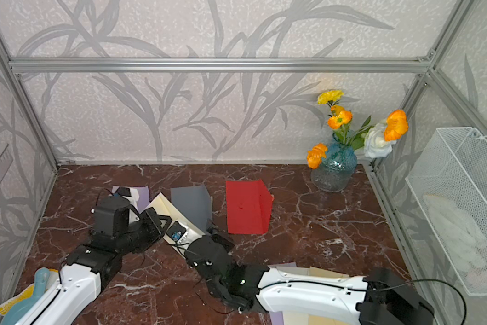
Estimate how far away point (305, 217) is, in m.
1.084
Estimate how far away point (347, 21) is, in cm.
89.7
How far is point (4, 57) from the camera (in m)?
0.927
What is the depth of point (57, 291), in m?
0.519
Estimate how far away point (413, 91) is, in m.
1.020
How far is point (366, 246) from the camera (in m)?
1.020
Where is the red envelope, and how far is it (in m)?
(249, 203), 1.123 m
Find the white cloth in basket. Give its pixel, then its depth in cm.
(467, 242), 77.3 cm
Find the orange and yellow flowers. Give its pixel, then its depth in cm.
(377, 140), 82.9 cm
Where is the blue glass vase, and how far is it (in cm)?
(335, 171), 107.5 cm
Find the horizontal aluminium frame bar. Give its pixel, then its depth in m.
(18, 66), 0.950 m
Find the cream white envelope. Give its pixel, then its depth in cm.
(295, 322), 86.5 cm
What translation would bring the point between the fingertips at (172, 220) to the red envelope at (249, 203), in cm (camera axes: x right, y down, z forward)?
23.1, -3.2, 29.9
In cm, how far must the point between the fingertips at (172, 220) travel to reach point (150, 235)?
10.3
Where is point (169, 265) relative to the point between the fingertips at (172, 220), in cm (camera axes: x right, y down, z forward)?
-2.2, 14.2, 15.3
